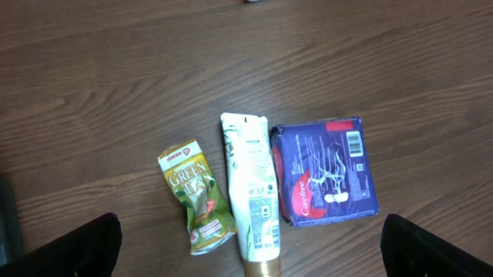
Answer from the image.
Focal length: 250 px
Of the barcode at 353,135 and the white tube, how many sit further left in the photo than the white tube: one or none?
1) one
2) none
2) none
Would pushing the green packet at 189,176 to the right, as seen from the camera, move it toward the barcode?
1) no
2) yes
2) yes
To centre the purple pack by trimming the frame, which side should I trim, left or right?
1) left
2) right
1) left
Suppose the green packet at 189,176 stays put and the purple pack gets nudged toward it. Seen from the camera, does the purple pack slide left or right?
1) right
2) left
2) left
